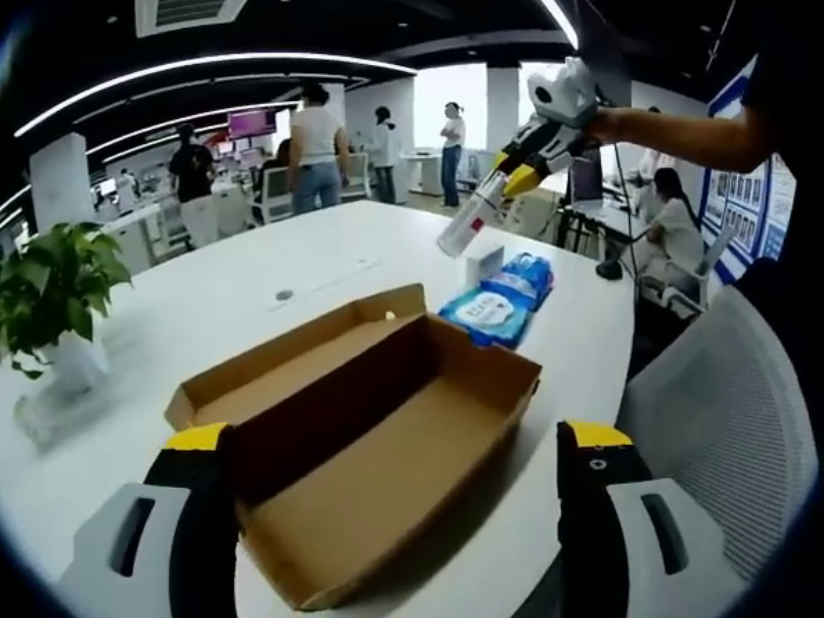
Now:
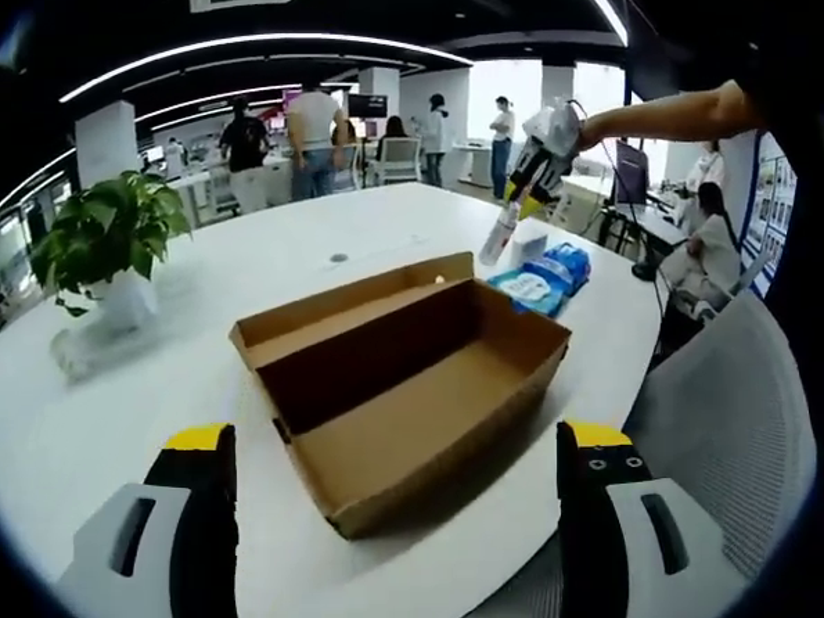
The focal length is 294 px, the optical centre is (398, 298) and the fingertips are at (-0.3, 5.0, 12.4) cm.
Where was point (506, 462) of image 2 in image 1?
[487, 509]
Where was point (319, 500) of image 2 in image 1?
[285, 595]
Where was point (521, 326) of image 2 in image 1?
[485, 361]
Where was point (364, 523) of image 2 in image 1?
[342, 596]
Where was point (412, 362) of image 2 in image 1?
[371, 412]
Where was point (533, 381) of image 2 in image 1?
[508, 424]
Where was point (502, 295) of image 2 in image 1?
[459, 330]
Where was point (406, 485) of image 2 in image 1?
[386, 554]
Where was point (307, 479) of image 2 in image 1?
[270, 574]
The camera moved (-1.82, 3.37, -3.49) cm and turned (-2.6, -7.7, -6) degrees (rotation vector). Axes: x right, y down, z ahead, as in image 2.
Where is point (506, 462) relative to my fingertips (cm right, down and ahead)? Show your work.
Same point in image 1: (487, 509)
Lens distortion: too large to triangulate
Estimated depth ≈ 24.9 cm
Right of the camera ≈ 10.9 cm
Down from the camera ≈ 16.6 cm
Offset = (right, down, depth) − fingertips = (10.9, 16.6, 24.9) − (-0.3, 5.0, 12.4) = (11.2, 11.6, 12.5) cm
Is that point where the fingertips would close? no
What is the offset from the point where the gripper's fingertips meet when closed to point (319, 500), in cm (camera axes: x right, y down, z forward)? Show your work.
Same point in image 1: (285, 595)
Lens distortion: too large to triangulate
Estimated depth ≈ 14.8 cm
Right of the camera ≈ -5.0 cm
Down from the camera ≈ 12.8 cm
Offset = (right, down, depth) − fingertips = (-5.0, 12.8, 14.8) − (-0.3, 5.0, 12.4) = (-4.7, 7.8, 2.4) cm
Is that point where the fingertips would close? no
